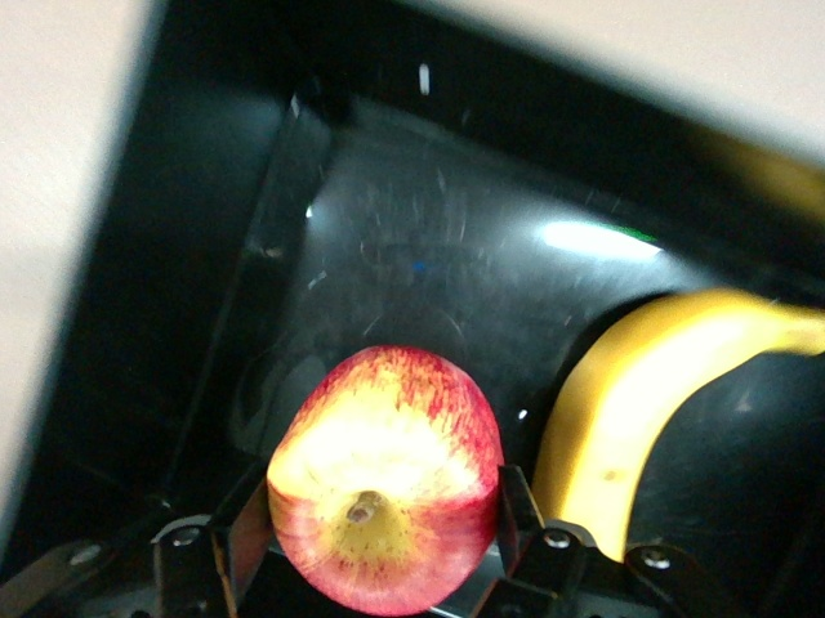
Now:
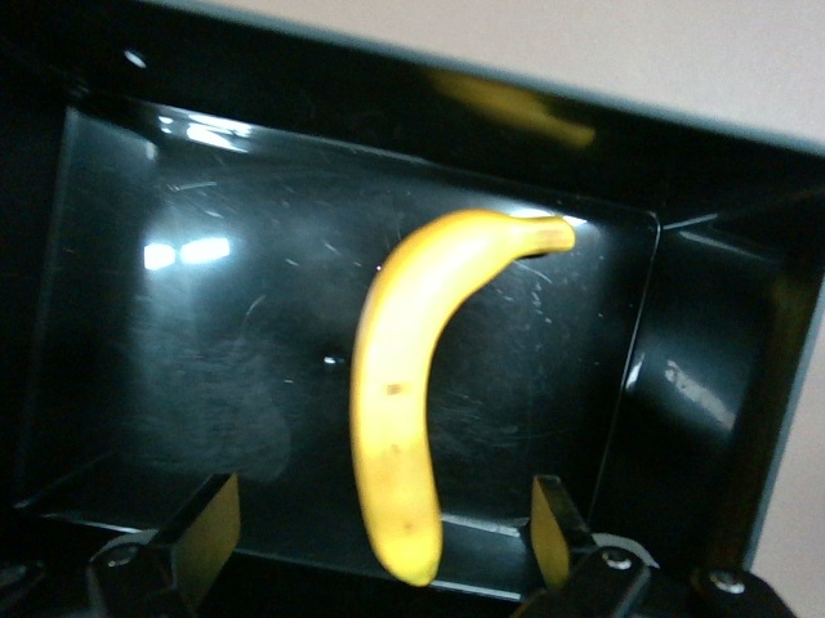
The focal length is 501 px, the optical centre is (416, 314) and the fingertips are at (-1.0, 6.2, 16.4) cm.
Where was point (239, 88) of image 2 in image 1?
[510, 115]
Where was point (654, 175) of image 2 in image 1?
out of view
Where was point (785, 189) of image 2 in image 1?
out of view
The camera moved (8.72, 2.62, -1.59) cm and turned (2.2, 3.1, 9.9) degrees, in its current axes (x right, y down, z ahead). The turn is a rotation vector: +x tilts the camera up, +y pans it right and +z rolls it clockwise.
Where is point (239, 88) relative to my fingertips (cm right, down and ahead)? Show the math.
In image 1: (510, 115)
Lens distortion: small
Without the rotation = (510, 115) rotated by (-2.2, -3.1, -9.9) degrees = (448, 128)
Shift in x = 448 - 239 = 209 px
Pixels from centre = 448 - 416 = 32 px
Depth = (focal length × move right - pixels from centre × move ahead) / shift = (501 × 8.72 - 32 × (-1.59)) / 209 = (4368.72 - (-50.88)) / 209 = 4419.6 / 209 = 21.1 cm
Right of the camera = (x - centre x) × depth / focal length = (239 - 416) × 21.1 / 501 = -7.5 cm
Down from the camera = (y - centre y) × depth / focal length = (88 - 314) × 21.1 / 501 = -9.5 cm
Offset = (right, down, depth) - fingertips = (-7.5, -9.5, 21.1) - (-1.0, 6.2, 16.4) = (-6.5, -15.7, 4.7) cm
Between the fingers? no
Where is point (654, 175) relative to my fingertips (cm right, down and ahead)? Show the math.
In image 1: out of view, so can't triangulate
Depth ≈ 21.1 cm
Right of the camera = (x - centre x) × depth / focal length = (654 - 416) × 21.1 / 501 = 10.0 cm
Down from the camera = (y - centre y) × depth / focal length = (175 - 314) × 21.1 / 501 = -5.9 cm
Offset = (right, down, depth) - fingertips = (10.0, -5.9, 21.1) - (-1.0, 6.2, 16.4) = (11.0, -12.1, 4.7) cm
Between the fingers? no
